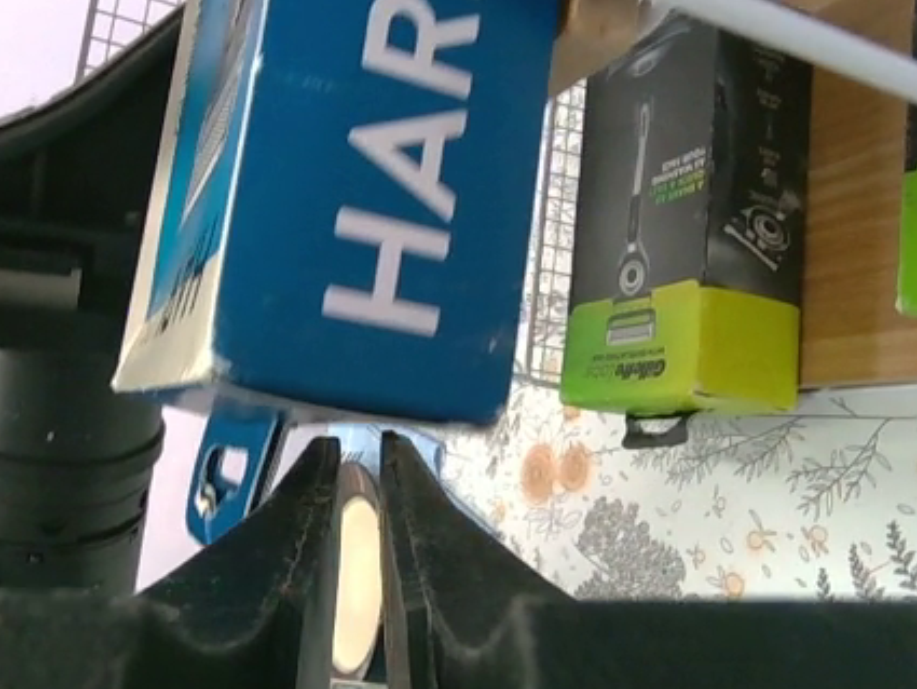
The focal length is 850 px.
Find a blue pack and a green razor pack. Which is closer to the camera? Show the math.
Blue pack: pixel (331, 262), depth ≈ 8.5 cm
Green razor pack: pixel (695, 126), depth ≈ 36.0 cm
Compare the depths: 8.5 < 36.0
Closer: blue pack
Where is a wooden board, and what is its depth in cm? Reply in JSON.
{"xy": [857, 342], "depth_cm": 33.0}
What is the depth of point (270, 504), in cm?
10.8
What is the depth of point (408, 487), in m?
0.114
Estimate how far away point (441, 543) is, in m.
0.096
